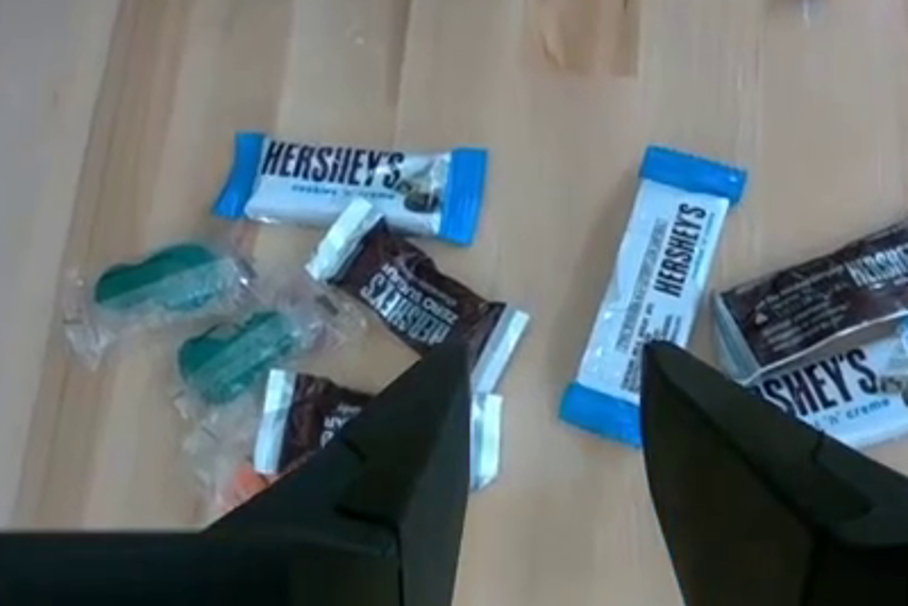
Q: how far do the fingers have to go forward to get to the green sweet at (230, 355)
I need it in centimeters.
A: Around 11.7 centimeters.
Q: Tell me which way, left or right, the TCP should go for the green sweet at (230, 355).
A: Left.
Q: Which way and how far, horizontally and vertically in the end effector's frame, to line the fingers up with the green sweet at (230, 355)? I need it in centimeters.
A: 9.9 centimeters left, then 5.8 centimeters down.
